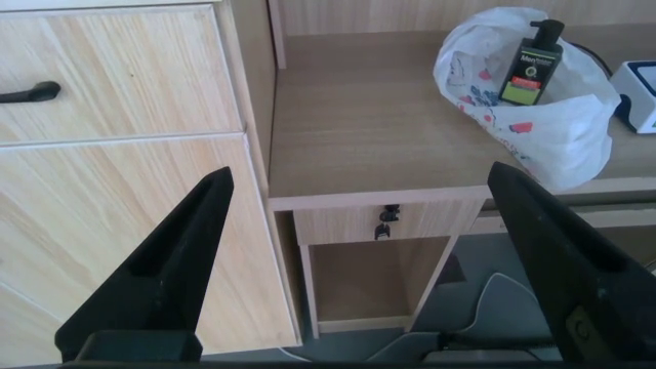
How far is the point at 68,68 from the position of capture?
30.2 centimetres

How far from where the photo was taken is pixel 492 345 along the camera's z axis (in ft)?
3.32

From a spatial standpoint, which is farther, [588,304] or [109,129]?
[109,129]

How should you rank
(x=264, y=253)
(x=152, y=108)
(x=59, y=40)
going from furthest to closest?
(x=264, y=253) > (x=152, y=108) > (x=59, y=40)

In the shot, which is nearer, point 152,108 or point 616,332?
point 616,332

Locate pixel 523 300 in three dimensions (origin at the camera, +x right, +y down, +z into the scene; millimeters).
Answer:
(632, 344, 1082)

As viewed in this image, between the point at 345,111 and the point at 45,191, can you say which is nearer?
the point at 45,191

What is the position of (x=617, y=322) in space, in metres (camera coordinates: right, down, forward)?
(0.059, 0.026, 0.068)

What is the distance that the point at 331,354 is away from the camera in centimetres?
100.7

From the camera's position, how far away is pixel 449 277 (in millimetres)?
1128

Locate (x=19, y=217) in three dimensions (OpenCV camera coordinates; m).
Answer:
(-0.413, 0.031, 0.448)

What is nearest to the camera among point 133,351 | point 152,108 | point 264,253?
point 133,351

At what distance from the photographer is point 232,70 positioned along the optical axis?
32.4 centimetres

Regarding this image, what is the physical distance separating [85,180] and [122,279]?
411 millimetres

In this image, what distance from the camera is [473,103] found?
0.55 m

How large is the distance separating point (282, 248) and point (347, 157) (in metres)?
0.20

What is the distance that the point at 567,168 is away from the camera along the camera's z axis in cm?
43.7

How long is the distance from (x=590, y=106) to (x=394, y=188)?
253mm

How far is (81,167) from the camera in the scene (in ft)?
1.28

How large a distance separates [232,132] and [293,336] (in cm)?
66.7

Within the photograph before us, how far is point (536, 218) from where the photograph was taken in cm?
9.8

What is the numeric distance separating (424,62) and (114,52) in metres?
0.56

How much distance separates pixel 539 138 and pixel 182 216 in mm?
474
